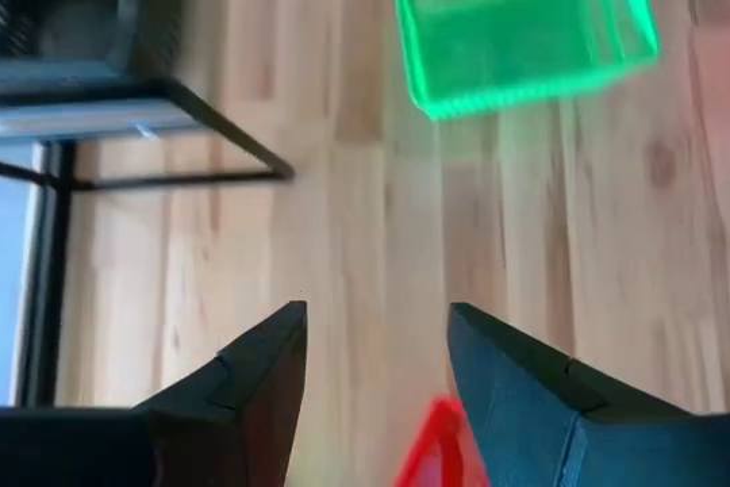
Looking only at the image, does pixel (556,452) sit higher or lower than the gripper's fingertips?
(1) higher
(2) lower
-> (2) lower
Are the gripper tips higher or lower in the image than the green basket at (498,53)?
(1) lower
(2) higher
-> (1) lower
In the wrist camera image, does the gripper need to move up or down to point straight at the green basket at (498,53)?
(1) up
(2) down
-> (1) up
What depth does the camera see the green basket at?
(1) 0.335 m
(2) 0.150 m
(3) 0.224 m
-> (1) 0.335 m
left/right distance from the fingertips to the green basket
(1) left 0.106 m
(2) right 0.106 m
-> (2) right 0.106 m
